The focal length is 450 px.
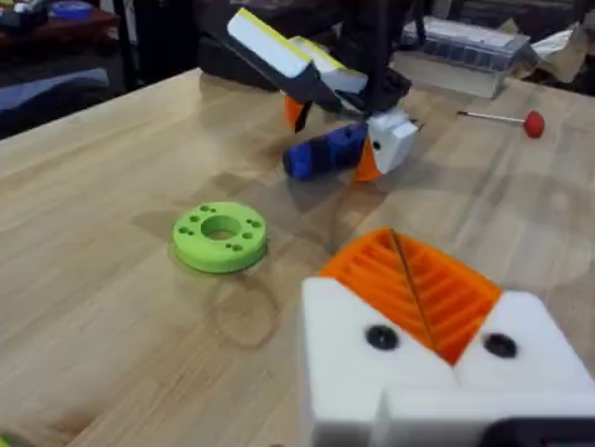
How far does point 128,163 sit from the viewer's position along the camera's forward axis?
0.546 meters

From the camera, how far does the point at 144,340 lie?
1.119ft

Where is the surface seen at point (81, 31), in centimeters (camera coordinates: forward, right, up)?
(142.0, -68.9, 61.0)

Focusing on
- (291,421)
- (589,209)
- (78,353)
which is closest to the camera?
(291,421)

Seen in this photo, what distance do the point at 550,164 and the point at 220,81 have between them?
527mm

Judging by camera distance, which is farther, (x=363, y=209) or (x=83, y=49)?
(x=83, y=49)

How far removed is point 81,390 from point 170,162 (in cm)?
31.6

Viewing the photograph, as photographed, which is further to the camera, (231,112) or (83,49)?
(83,49)

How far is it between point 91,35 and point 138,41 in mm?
1341

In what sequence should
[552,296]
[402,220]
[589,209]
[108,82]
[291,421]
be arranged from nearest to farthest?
[291,421] → [552,296] → [402,220] → [589,209] → [108,82]

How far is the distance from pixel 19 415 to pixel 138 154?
35.0cm

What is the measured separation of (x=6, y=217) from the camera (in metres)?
0.447

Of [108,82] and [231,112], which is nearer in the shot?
[231,112]

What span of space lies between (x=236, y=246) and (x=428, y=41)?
57.8 cm

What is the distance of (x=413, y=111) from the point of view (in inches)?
28.69

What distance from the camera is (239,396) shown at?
310mm

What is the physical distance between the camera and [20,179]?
0.501 m

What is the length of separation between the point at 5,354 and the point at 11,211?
0.621ft

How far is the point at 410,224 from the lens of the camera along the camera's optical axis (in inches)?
19.11

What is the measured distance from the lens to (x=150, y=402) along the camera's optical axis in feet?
0.987

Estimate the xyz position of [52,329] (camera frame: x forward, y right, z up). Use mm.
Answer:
(342, -189, -82)

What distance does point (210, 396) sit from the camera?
1.013 feet

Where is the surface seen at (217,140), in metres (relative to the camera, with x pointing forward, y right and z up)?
(0.605, -0.108, 0.111)
